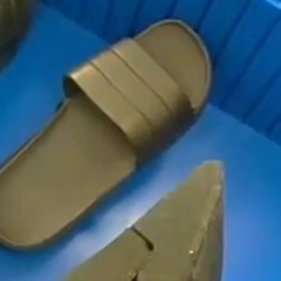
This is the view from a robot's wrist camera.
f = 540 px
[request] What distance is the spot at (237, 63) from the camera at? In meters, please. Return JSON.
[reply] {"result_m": 0.554}
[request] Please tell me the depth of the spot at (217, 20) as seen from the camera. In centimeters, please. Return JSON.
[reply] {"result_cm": 52.2}
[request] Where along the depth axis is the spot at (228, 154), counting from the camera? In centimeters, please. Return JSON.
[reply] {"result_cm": 60.9}
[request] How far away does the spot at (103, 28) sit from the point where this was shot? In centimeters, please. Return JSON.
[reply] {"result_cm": 62.1}
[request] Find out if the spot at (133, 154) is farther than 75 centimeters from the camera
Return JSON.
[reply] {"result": false}
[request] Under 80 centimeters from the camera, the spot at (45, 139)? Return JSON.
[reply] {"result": true}
